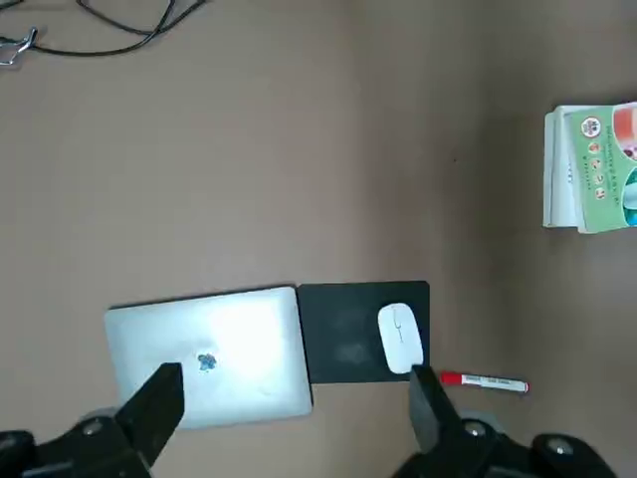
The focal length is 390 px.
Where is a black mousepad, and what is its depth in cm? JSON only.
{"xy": [343, 339], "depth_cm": 61.4}
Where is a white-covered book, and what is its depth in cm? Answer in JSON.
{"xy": [560, 180], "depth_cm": 55.6}
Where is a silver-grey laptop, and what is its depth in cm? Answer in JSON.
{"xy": [224, 350], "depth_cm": 60.7}
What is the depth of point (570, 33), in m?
0.575
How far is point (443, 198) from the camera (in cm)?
59.7
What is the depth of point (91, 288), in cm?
60.8
